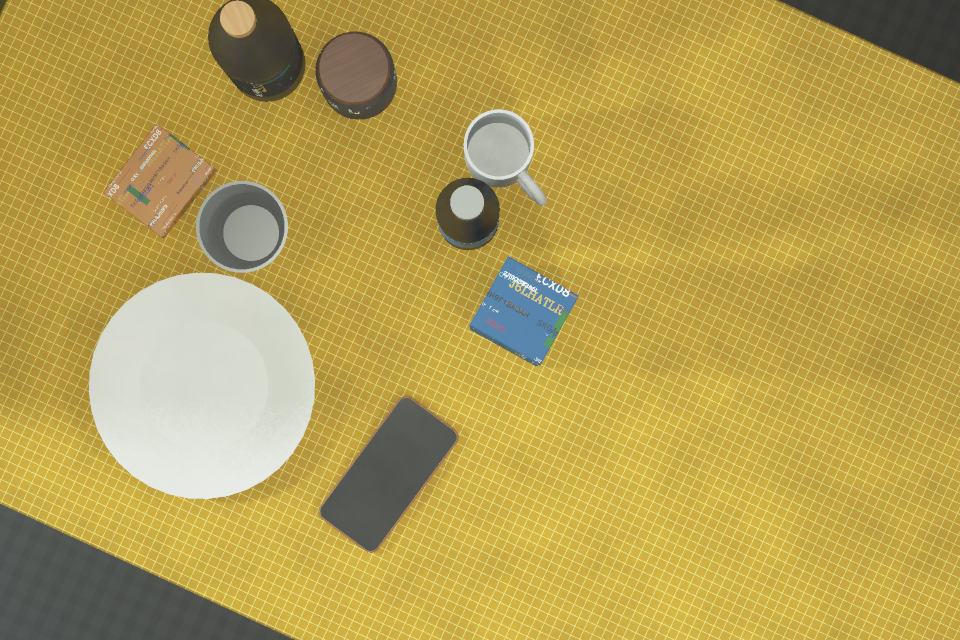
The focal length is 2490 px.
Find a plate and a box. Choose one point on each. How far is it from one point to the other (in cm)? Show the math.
Plate: at (201, 385), depth ≈ 244.1 cm
Box: at (523, 312), depth ≈ 226.3 cm
Difference across the image ≈ 32.1 cm
Depth difference = 244.1 − 226.3 = 17.8 cm
Total distance = √(difference across the image² + depth difference²) = √(32.1² + 17.8²) = 36.7 cm
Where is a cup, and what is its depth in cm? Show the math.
Location: (241, 226)
Edges: (196, 227), (287, 227)
Apparent size = 287 − 196 = 91 px
True size ≈ 9.2 cm
Distance = focal length × true size ÷ apparent size = 2490 × 9.2 ÷ 91 = 251.7 cm
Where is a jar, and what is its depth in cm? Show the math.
Location: (356, 75)
Edges: (321, 89), (392, 61)
Apparent size = √((392 − 321)² + (89 − 61)²) = 76 px
True size ≈ 7.3 cm
Distance = focal length × true size ÷ apparent size = 2490 × 7.3 ÷ 76 = 239.2 cm
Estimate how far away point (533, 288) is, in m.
2.264
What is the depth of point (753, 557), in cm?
244.0
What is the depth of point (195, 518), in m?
2.441
